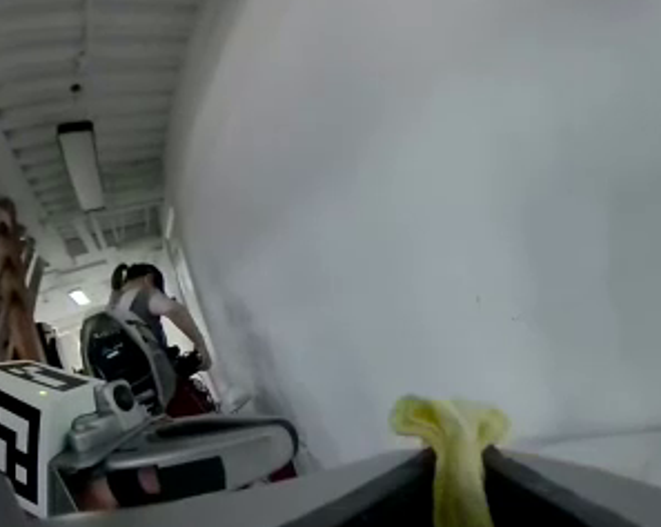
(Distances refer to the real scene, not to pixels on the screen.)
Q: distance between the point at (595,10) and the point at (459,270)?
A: About 41.7 cm.
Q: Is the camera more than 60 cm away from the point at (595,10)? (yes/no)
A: No.
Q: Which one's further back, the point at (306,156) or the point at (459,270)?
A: The point at (306,156).
